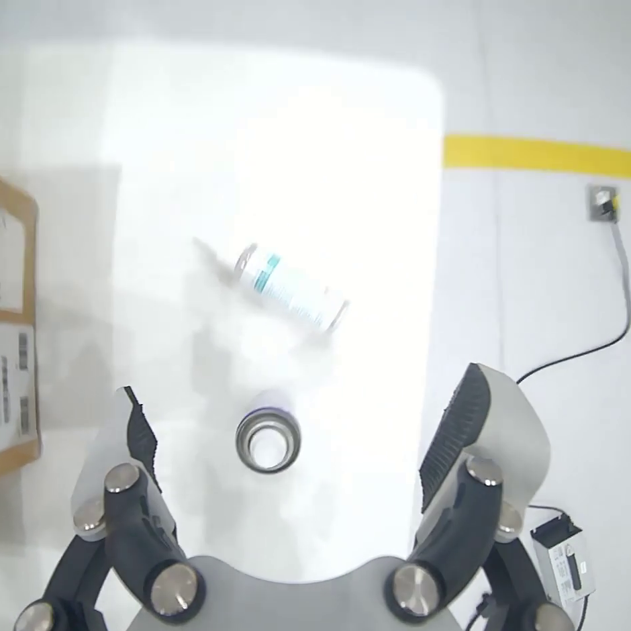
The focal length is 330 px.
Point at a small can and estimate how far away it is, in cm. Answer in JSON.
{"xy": [258, 269], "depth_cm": 25.5}
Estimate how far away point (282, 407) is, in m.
0.305
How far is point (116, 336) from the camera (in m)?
0.288
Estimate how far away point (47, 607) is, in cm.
6.3
